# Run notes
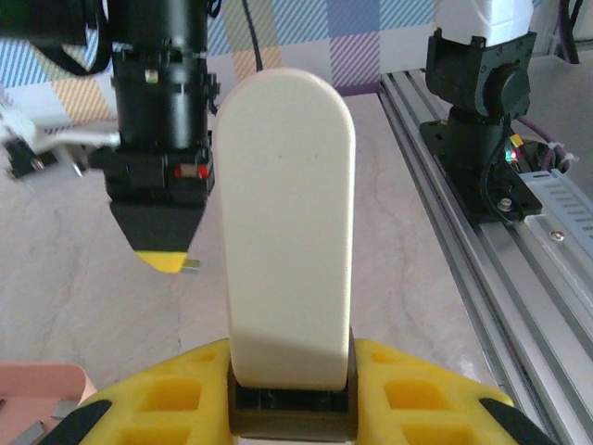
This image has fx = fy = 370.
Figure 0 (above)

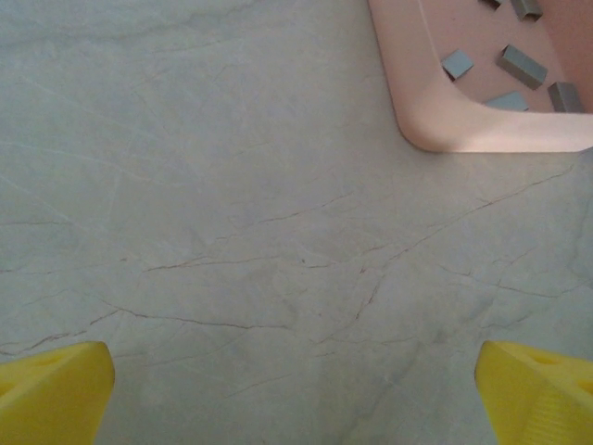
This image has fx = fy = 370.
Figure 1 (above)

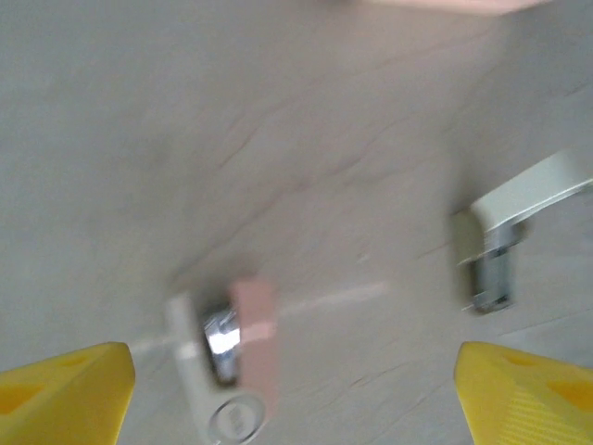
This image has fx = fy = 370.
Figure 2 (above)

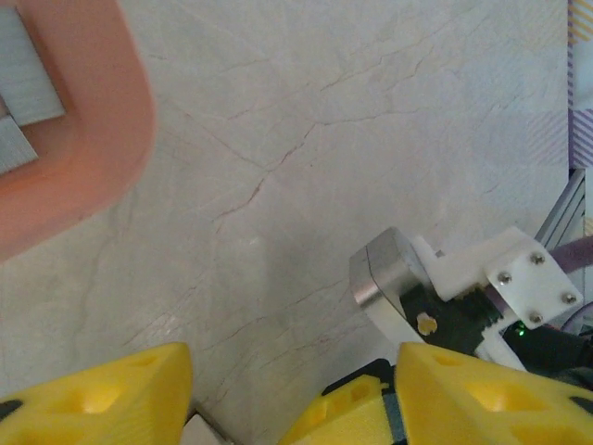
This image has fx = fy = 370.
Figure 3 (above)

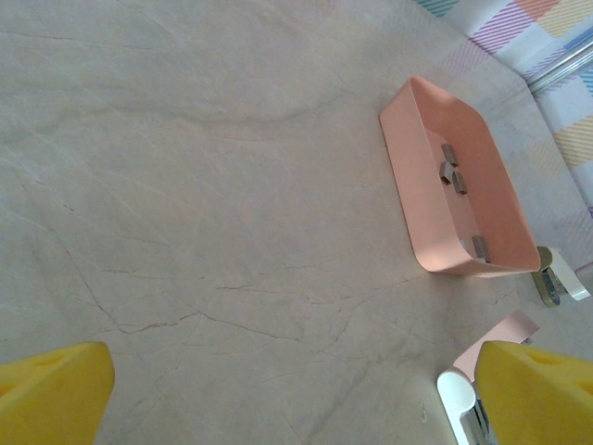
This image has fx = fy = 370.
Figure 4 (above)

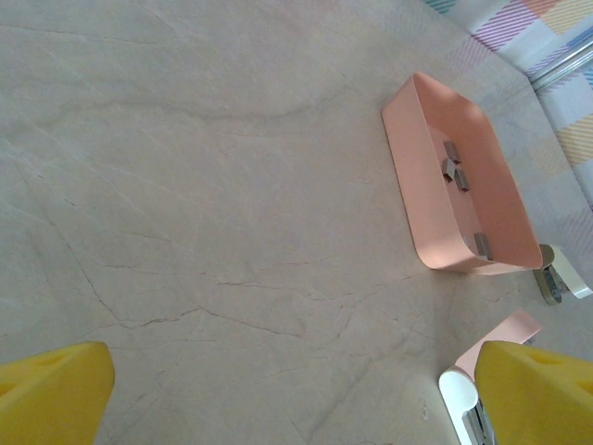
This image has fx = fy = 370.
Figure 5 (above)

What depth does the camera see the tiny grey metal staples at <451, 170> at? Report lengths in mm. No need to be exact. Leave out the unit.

371

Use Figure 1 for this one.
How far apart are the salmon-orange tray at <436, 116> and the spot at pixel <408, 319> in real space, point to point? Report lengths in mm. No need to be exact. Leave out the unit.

83

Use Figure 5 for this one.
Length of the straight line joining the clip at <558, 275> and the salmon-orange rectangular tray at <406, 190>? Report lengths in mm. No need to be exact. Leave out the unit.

226

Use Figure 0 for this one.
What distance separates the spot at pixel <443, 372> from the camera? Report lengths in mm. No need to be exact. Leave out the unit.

72

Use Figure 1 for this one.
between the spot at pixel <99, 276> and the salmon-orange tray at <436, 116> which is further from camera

salmon-orange tray at <436, 116>

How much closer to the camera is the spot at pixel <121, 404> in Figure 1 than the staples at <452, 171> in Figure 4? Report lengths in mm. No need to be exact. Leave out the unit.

262

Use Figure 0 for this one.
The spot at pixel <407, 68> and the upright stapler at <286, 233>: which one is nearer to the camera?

upright stapler at <286, 233>

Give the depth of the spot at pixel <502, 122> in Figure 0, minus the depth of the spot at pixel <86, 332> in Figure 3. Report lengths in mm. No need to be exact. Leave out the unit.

241

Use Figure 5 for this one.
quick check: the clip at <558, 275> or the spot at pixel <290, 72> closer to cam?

spot at pixel <290, 72>

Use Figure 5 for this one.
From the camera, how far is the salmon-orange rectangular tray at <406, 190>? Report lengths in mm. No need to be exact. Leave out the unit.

310

